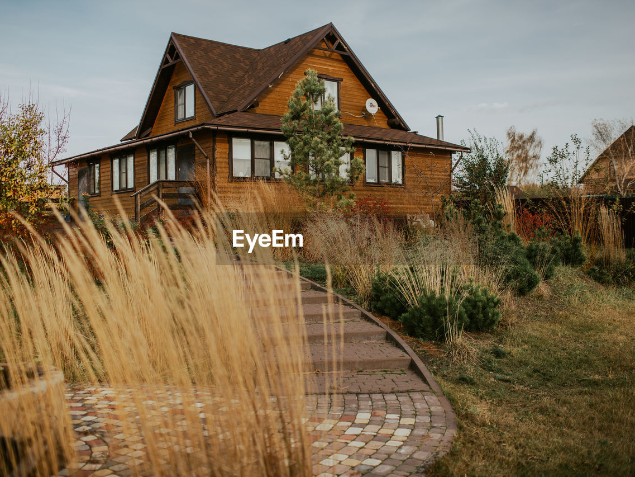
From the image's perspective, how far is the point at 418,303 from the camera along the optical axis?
6677mm

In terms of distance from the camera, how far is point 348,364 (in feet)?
18.0

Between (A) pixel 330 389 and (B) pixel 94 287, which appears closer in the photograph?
(B) pixel 94 287

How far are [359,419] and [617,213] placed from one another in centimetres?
1509

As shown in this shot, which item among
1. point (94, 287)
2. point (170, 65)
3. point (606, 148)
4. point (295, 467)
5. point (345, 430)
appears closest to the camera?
point (295, 467)

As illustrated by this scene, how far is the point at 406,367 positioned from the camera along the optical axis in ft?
18.5

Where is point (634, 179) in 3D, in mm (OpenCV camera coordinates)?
(23561, -4355, 36592)

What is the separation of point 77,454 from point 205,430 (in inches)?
36.3

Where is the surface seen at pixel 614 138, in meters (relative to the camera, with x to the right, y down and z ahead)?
(22.14, -7.41, 36.73)

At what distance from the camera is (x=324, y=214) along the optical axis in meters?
10.9

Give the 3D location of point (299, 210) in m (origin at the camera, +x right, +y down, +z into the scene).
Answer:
(-0.49, -0.74, 13.22)

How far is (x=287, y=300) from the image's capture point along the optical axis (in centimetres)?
259

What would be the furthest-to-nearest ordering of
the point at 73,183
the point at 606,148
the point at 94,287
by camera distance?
the point at 606,148 → the point at 73,183 → the point at 94,287

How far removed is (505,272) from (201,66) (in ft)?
54.3

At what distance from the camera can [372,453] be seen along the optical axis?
11.3 feet

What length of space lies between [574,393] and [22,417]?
4592 mm

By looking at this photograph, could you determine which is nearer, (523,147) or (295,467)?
(295,467)

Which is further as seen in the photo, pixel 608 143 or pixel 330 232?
pixel 608 143

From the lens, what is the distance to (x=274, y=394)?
2313 millimetres

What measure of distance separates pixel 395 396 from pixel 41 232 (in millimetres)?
7199

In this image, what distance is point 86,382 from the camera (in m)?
5.02

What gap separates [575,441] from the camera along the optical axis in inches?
144

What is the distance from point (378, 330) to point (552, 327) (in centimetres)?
267
